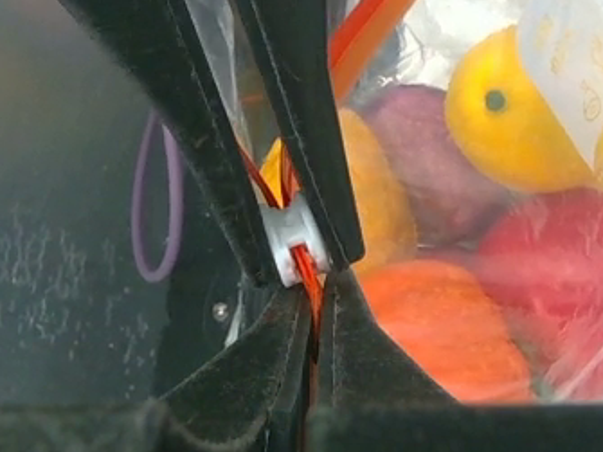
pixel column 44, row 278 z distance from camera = 56 cm.
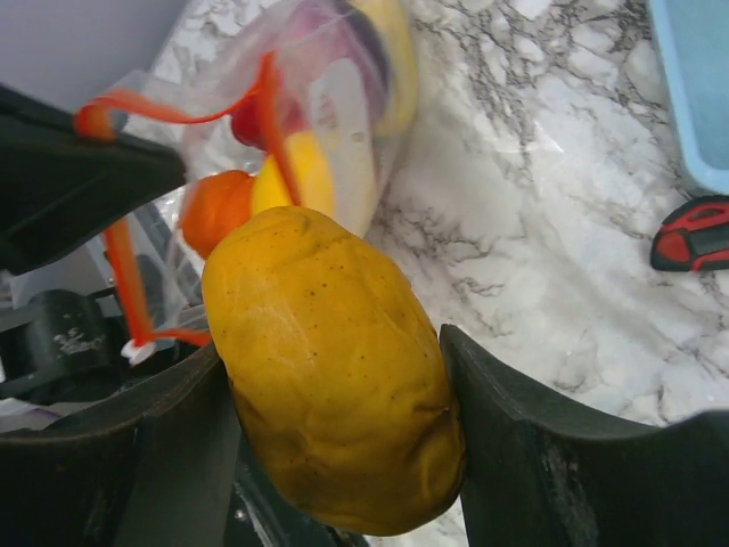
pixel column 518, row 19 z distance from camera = 30 cm.
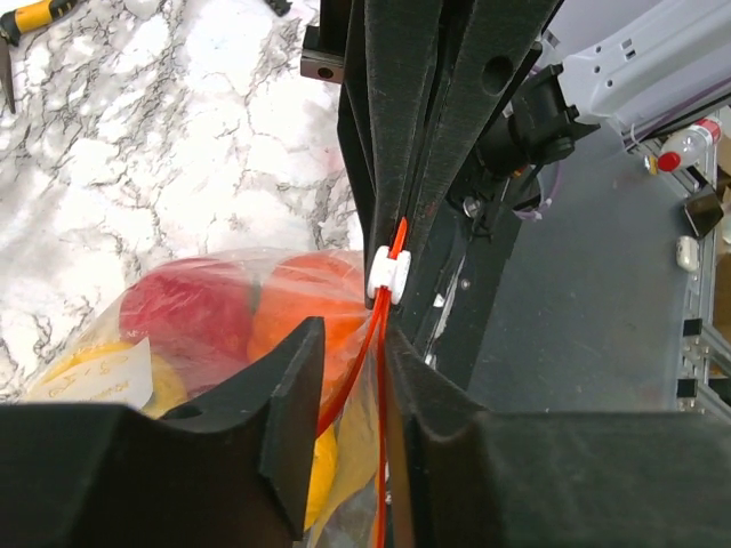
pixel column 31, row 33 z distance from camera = 35 cm.
